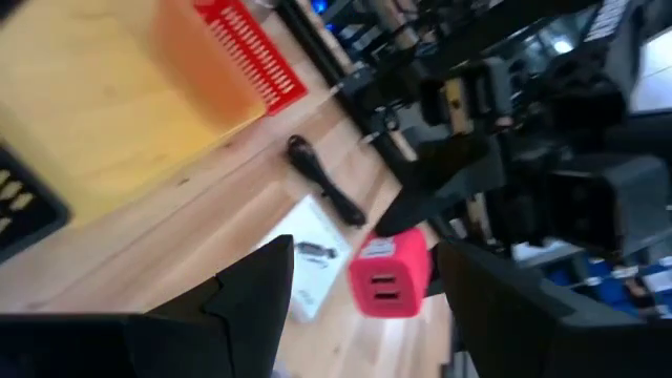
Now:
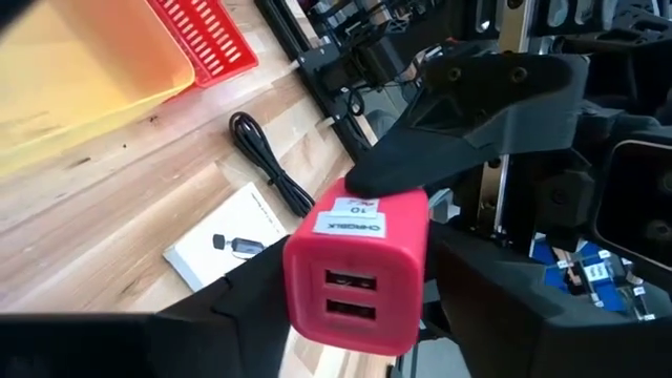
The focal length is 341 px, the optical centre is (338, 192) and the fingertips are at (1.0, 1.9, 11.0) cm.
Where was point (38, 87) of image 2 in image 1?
[149, 129]
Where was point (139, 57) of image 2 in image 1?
[219, 97]
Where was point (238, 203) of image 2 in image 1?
[300, 212]
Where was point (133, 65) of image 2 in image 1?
[215, 104]
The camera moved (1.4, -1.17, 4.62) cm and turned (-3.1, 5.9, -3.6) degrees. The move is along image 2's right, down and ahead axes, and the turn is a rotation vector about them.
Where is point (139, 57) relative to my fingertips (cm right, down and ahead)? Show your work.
Same point in image 1: (219, 97)
Lens distortion: small
Without the rotation = (219, 97) rotated by (3.1, -5.9, 3.6) degrees = (183, 63)
Disparity in x = 183 - 139 = 44 px
Pixels from centre = 183 - 338 = -155 px
Depth = (focal length × move right - pixels from centre × move ahead) / disparity = (341 × 1.4 - (-155) × 4.62) / 44 = (477.4 - (-716.1)) / 44 = 1193.5 / 44 = 27.1 cm
Right of the camera ≈ -16.1 cm
Down from the camera ≈ -10.8 cm
Offset = (right, down, depth) - fingertips = (-16.1, -10.8, 27.1) - (1.0, 1.9, 11.0) = (-17.1, -12.7, 16.1) cm
Is that point where the fingertips would close? no
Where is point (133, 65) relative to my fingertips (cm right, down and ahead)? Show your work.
Same point in image 1: (215, 104)
Lens distortion: small
Without the rotation = (215, 104) rotated by (3.1, -5.9, 3.6) degrees = (178, 70)
Disparity in x = 178 - 133 = 45 px
Pixels from centre = 178 - 338 = -160 px
Depth = (focal length × move right - pixels from centre × move ahead) / disparity = (341 × 1.4 - (-160) × 4.62) / 45 = (477.4 - (-739.2)) / 45 = 1216.6 / 45 = 27.0 cm
Right of the camera ≈ -16.3 cm
Down from the camera ≈ -10.2 cm
Offset = (right, down, depth) - fingertips = (-16.3, -10.2, 27.0) - (1.0, 1.9, 11.0) = (-17.3, -12.1, 16.0) cm
Is that point where the fingertips would close? no
